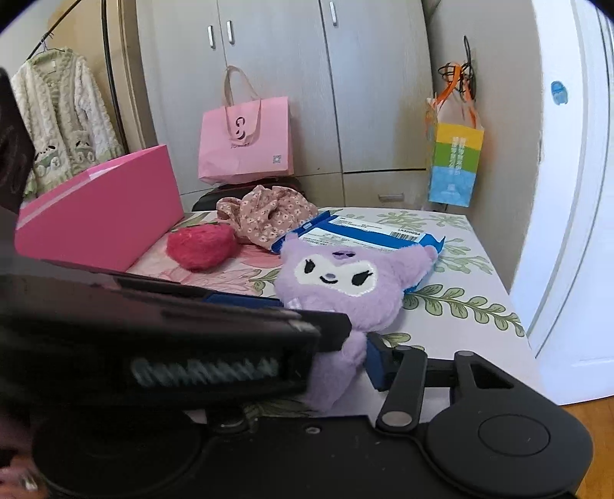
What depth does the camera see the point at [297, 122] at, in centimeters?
89 centimeters.
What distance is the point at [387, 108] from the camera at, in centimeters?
83 centimeters.
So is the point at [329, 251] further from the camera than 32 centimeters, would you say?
Nope.
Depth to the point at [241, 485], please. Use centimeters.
4 centimeters.
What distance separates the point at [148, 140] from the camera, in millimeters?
1045 millimeters.
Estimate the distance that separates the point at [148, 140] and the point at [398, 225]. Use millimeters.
1249 millimeters.
